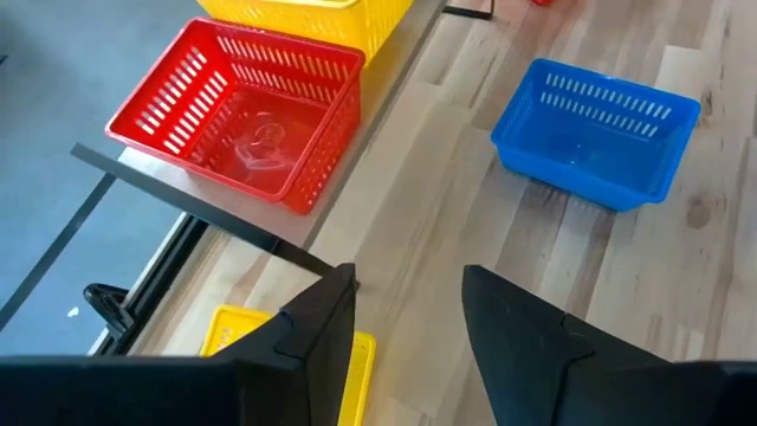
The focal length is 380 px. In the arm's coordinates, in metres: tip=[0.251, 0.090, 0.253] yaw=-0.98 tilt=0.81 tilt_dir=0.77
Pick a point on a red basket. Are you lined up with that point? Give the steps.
Red basket: at (240, 110)
Going straight down, the gripper lands at: (451, 362)
Offset right in the picture ≈ -0.151 m
Offset up in the picture ≈ 0.187 m
Picture right, in the arm's axes = (cos(yaw), sin(yaw)) = (cos(-0.98), sin(-0.98)) = (0.557, -0.830)
Picture up, in the arm's axes = (-sin(yaw), cos(yaw)) = (0.830, 0.557)
Move = offset right × picture right + offset up × picture up = -0.151 × (0.557, -0.830) + 0.187 × (0.830, 0.557) = (0.071, 0.229) m
Target = tip + move = (0.251, 0.090) + (0.071, 0.229) = (0.322, 0.319) m
Length of the move = √(0.071² + 0.229²) = 0.240 m
Lined up (within 0.02 m)? 0.240 ≥ 0.02, so no
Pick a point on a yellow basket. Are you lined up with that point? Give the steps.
Yellow basket: at (234, 320)
Going straight down, the gripper lands at: (451, 362)
Offset right in the picture ≈ -0.197 m
Offset up in the picture ≈ 0.038 m
Picture right, in the arm's axes = (cos(yaw), sin(yaw)) = (cos(-0.98), sin(-0.98)) = (0.557, -0.830)
Picture up, in the arm's axes = (-sin(yaw), cos(yaw)) = (0.830, 0.557)
Move = offset right × picture right + offset up × picture up = -0.197 × (0.557, -0.830) + 0.038 × (0.830, 0.557) = (-0.078, 0.185) m
Target = tip + move = (0.251, 0.090) + (-0.078, 0.185) = (0.173, 0.275) m
Length of the move = √((-0.078)² + 0.185²) = 0.201 m
Lined up (within 0.02 m)? 0.201 ≥ 0.02, so no
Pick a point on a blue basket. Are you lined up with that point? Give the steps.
Blue basket: at (593, 131)
Going straight down, the gripper lands at: (451, 362)
Offset right in the picture ≈ 0.171 m
Offset up in the picture ≈ 0.231 m
Picture right, in the arm's axes = (cos(yaw), sin(yaw)) = (cos(-0.98), sin(-0.98)) = (0.557, -0.830)
Picture up, in the arm's axes = (-sin(yaw), cos(yaw)) = (0.830, 0.557)
Move = offset right × picture right + offset up × picture up = 0.171 × (0.557, -0.830) + 0.231 × (0.830, 0.557) = (0.287, -0.013) m
Target = tip + move = (0.251, 0.090) + (0.287, -0.013) = (0.538, 0.077) m
Length of the move = √(0.287² + (-0.013)²) = 0.287 m
Lined up (within 0.02 m)? 0.287 ≥ 0.02, so no
